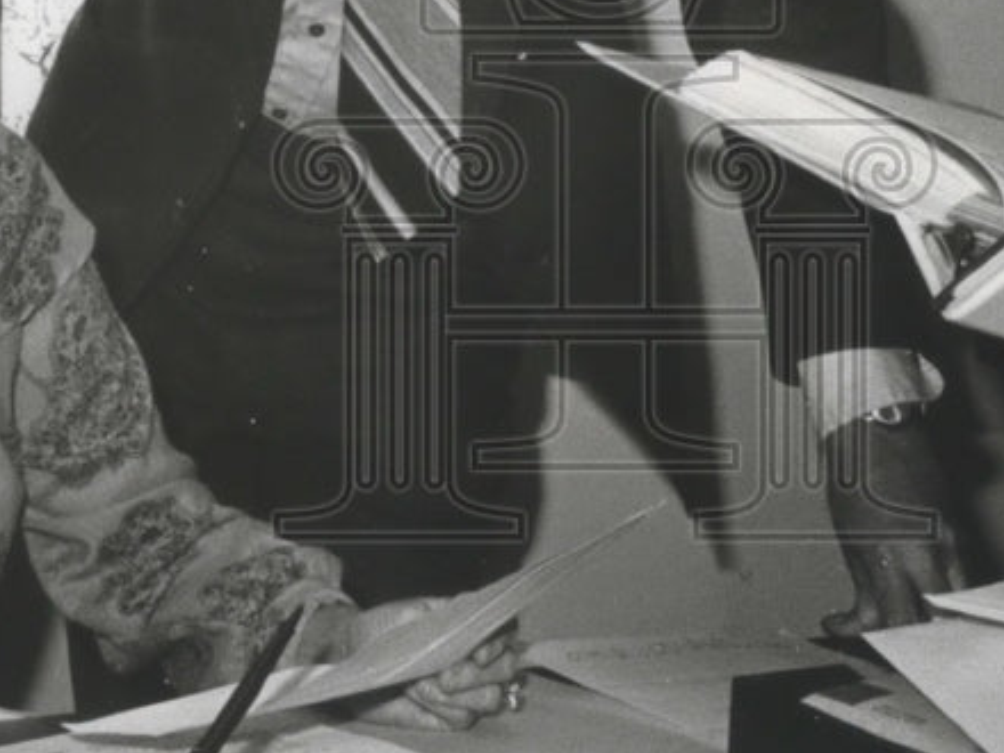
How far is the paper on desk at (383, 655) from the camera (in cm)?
132.1
